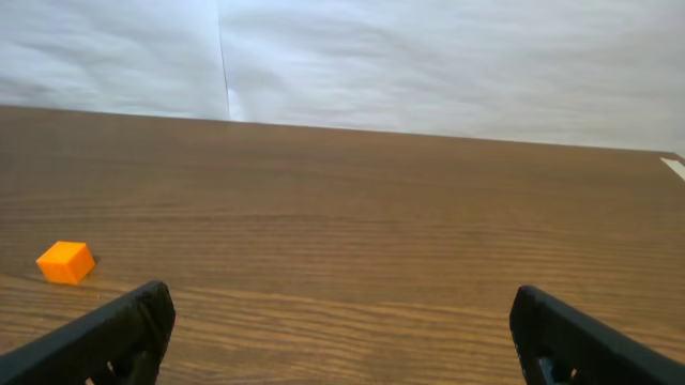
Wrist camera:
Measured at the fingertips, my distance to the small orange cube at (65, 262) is 31.3 centimetres.
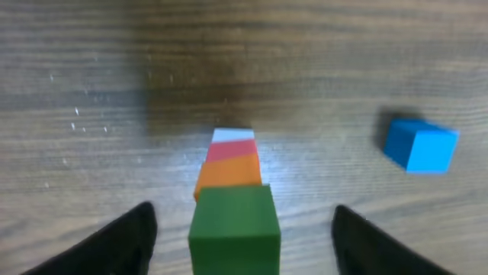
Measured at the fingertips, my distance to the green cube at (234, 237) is 3.4 centimetres.
